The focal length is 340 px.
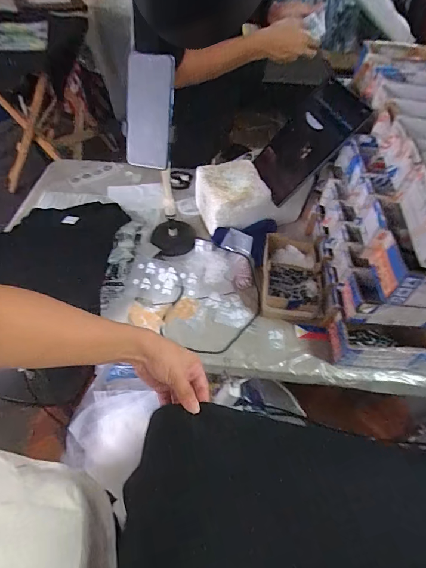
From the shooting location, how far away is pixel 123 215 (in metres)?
0.85

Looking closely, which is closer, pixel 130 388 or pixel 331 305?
pixel 331 305

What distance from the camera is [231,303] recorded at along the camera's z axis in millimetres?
713

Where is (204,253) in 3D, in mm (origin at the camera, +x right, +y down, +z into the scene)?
(-20, -72, 785)

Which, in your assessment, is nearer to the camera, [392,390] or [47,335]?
[47,335]

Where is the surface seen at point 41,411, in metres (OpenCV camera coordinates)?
(-0.671, 0.498, 1.320)

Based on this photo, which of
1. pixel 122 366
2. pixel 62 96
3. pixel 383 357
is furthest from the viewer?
pixel 62 96

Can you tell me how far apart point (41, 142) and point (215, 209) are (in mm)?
2040

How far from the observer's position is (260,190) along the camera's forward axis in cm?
75.8

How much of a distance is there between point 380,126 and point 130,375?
750 millimetres

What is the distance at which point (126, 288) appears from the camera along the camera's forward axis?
72.6cm

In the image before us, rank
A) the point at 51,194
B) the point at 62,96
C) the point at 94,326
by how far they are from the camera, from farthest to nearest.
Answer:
the point at 62,96
the point at 51,194
the point at 94,326

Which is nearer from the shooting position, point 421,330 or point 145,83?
point 145,83

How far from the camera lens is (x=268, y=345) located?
64.7cm

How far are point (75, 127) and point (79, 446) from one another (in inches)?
94.96

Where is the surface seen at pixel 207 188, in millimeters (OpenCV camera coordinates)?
(-13, -222, 783)

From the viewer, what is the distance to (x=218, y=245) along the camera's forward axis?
0.80 metres

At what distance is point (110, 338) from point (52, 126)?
8.266 feet

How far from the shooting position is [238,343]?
0.65 metres

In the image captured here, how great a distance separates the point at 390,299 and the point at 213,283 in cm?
35.8

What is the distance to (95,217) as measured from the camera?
829 millimetres

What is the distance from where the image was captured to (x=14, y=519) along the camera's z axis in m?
0.23

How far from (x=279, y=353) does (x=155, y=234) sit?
39.9 centimetres
